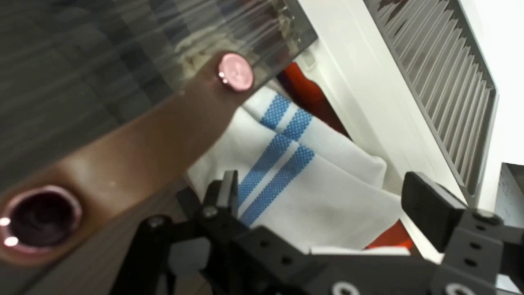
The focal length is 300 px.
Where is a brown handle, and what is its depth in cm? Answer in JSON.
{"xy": [120, 169], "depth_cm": 7.5}
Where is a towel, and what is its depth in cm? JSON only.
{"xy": [312, 195], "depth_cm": 17.5}
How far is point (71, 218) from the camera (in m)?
0.072
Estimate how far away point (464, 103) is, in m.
0.279
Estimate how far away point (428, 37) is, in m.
0.273
